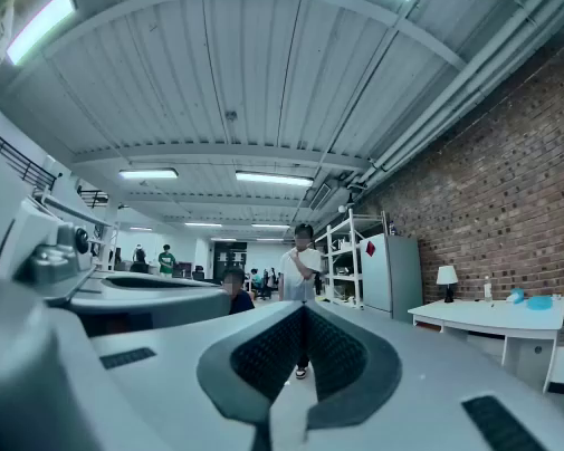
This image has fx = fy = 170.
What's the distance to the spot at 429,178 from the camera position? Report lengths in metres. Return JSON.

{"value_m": 1.5}

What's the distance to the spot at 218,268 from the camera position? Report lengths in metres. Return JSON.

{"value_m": 5.1}

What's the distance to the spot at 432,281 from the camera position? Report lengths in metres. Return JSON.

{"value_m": 1.4}

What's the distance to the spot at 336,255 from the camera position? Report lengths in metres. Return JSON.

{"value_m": 2.9}

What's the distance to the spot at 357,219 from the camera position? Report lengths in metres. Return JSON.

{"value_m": 2.3}

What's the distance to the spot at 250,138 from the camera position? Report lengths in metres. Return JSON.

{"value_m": 2.2}

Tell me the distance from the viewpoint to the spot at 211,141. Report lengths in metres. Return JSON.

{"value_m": 2.3}

